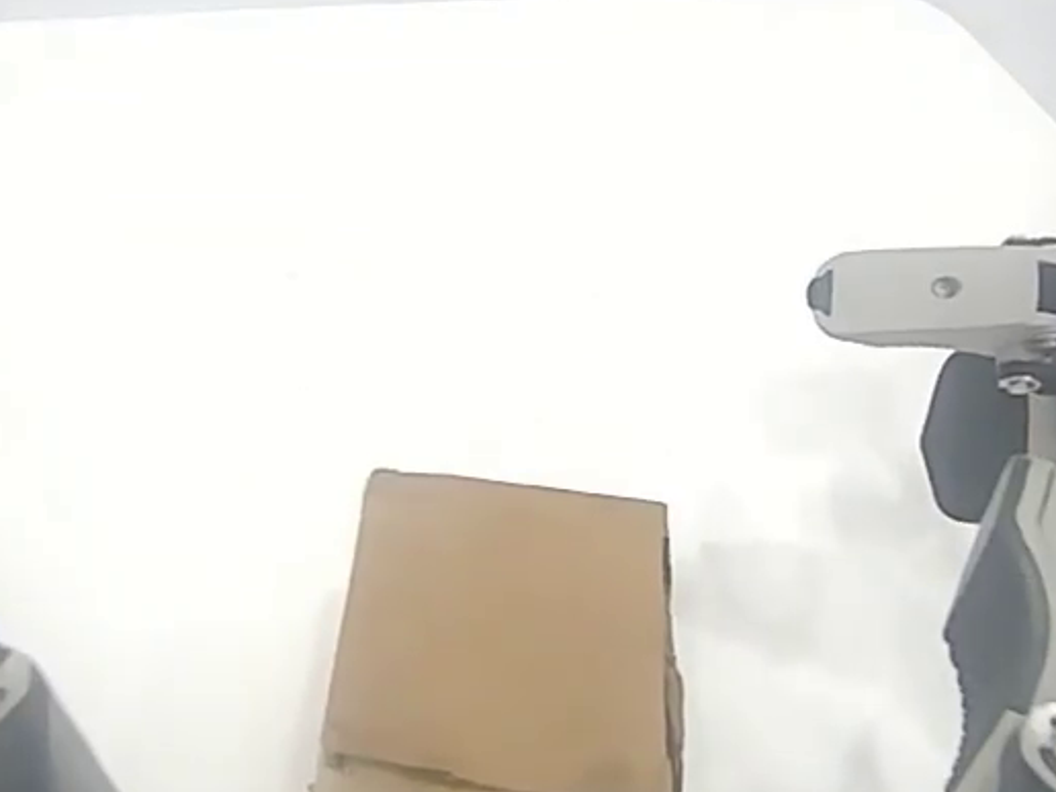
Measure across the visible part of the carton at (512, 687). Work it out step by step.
Physical size ≈ 8.2 cm
Opposite edges: (330, 674), (679, 699)
Size in pixels = sqrt((679 - 330)^2 + (699 - 674)^2) = 350 px
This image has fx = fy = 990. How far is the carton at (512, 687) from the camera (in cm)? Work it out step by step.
Depth = focal length * physical size / size in pixels = 990 * 8.2 / 350 = 23.2 cm
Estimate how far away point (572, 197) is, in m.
0.463
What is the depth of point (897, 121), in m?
0.557
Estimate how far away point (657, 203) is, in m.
0.472
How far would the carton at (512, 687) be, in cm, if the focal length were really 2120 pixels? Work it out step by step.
Depth = focal length * physical size / size in pixels = 2120 * 8.2 / 350 = 49.7 cm
